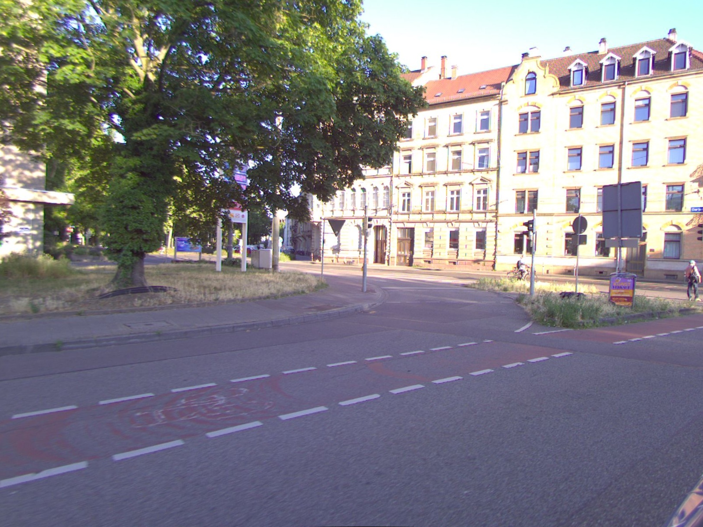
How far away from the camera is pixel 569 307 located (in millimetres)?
10604

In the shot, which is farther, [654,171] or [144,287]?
[654,171]

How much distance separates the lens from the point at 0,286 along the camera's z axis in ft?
38.4

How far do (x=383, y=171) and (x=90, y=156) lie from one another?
34.2 meters

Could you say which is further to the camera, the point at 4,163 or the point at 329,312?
the point at 4,163

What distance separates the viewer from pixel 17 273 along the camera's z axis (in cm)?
1462

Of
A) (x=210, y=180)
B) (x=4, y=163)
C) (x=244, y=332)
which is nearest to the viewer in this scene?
(x=244, y=332)

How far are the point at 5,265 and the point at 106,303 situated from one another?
27.3 ft

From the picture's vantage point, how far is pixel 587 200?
116 feet

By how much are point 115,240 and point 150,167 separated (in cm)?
201

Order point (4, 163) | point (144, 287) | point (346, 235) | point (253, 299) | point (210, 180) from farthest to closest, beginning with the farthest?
point (346, 235) > point (4, 163) > point (210, 180) > point (253, 299) > point (144, 287)

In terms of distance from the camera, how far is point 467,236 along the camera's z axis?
1613 inches

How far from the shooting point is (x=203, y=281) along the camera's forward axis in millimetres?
15345

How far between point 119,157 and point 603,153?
118ft

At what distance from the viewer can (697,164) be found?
31.3 meters

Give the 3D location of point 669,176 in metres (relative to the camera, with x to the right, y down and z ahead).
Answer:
(24.16, -6.35, 32.28)

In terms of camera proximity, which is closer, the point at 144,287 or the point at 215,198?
the point at 144,287

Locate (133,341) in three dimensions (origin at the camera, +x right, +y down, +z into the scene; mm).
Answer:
(-3870, 1329, 7916)

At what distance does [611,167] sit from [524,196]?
6.96 metres

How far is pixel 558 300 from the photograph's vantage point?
11.4 m

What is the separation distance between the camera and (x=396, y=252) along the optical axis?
45.2 meters

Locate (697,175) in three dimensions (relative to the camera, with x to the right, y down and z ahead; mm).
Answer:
(25580, -6235, 31317)

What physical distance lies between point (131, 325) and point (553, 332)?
8535 mm
